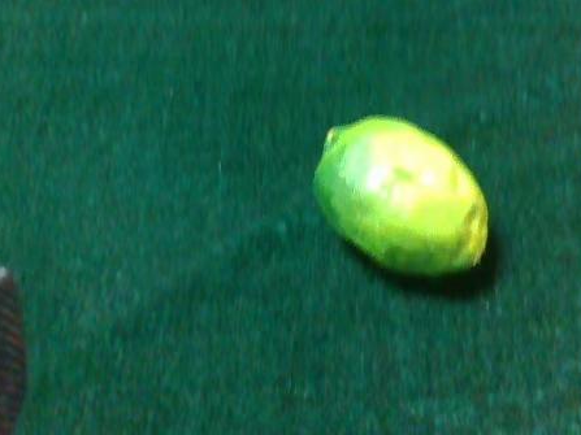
Query: Would you say the glossy fruit seen at (398, 194) is less than 4 inches from the gripper's fingertips? True or false?
Result: False.
